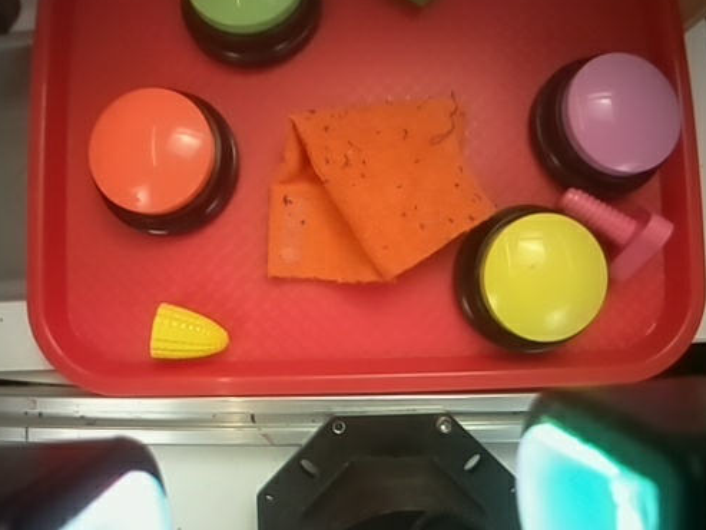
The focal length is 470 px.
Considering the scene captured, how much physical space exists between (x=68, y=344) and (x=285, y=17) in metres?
0.236

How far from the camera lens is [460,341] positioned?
0.289 meters

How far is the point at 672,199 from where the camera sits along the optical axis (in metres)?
0.292

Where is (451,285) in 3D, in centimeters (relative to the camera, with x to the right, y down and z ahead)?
(6.1, 1.3, 29.2)

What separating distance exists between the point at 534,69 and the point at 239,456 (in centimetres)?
30.7

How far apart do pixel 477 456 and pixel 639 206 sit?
0.612 ft

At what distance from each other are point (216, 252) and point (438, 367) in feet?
0.498

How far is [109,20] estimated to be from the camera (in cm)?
30.2

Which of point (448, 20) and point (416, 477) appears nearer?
point (416, 477)

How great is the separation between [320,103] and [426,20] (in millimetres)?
88

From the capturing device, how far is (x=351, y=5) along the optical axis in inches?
12.11

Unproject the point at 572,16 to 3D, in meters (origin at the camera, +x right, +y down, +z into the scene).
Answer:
(0.146, -0.166, 0.313)

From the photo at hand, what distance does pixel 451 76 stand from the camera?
30.5cm

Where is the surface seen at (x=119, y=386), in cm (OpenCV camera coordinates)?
(-13.9, 7.1, 27.1)

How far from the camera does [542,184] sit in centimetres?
30.0

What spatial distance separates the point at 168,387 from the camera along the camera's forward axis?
27.2 cm

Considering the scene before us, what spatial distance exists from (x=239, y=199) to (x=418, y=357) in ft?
0.481

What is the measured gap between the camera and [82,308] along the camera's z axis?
284 millimetres

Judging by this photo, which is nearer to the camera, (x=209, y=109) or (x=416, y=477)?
(x=416, y=477)

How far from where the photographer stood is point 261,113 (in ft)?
0.978

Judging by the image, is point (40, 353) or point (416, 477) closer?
point (416, 477)
